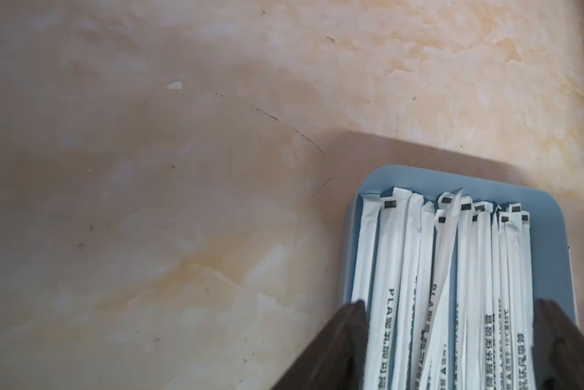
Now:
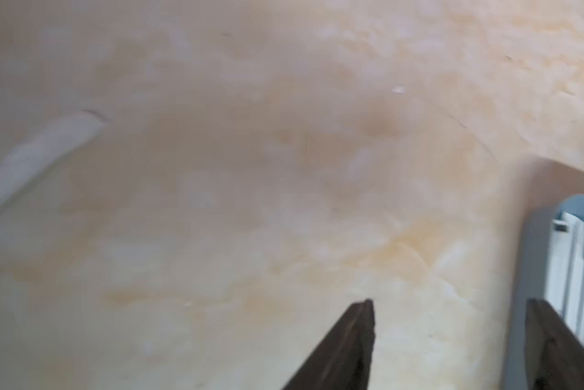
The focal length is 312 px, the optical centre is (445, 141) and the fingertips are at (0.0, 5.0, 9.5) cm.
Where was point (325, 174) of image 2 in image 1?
[60, 203]
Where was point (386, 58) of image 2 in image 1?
[152, 49]
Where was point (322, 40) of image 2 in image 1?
[40, 31]
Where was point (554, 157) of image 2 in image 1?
[394, 137]
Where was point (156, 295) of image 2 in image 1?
out of view
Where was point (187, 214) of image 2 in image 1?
out of view
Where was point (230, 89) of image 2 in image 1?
out of view
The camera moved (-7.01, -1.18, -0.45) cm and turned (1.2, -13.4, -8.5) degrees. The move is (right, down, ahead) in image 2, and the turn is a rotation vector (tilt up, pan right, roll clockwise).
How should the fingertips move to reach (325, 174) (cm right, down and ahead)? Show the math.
In image 1: (60, 203)
Lens distortion: small
Corrected for the turn = (60, 203) rotated by (-1.2, 13.4, 8.5) degrees = (200, 155)
Shift in x = 200 − 325 = -125 px
Pixels from centre = 200 − 445 = -245 px
Depth = (focal length × move right − pixels from centre × move ahead) / shift = (312 × (-7.01) − (-245) × (-0.45)) / (-125) = (-2187.12 − 110.25) / (-125) = -2297.37 / (-125) = 18.4 cm
Right of the camera = (x − centre x) × depth / focal length = (325 − 445) × 18.4 / 312 = -7.1 cm
Down from the camera = (y − centre y) × depth / focal length = (174 − 141) × 18.4 / 312 = 1.9 cm
Offset = (right, down, depth) − fingertips = (-7.1, 1.9, 18.4) − (0.0, 5.0, 9.5) = (-7.1, -3.1, 8.9) cm
Between the fingers? no
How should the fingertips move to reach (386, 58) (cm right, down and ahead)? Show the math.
In image 1: (152, 49)
Lens distortion: small
Corrected for the turn = (152, 49) rotated by (-1.2, 13.4, 8.5) degrees = (280, 39)
Shift in x = 280 − 386 = -106 px
Pixels from centre = 280 − 445 = -165 px
Depth = (focal length × move right − pixels from centre × move ahead) / shift = (312 × (-7.01) − (-165) × (-0.45)) / (-106) = (-2187.12 − 74.25) / (-106) = -2261.37 / (-106) = 21.3 cm
Right of the camera ≈ -4.0 cm
Down from the camera ≈ -5.3 cm
Offset = (right, down, depth) − fingertips = (-4.0, -5.3, 21.3) − (0.0, 5.0, 9.5) = (-4.0, -10.3, 11.8) cm
Between the fingers? no
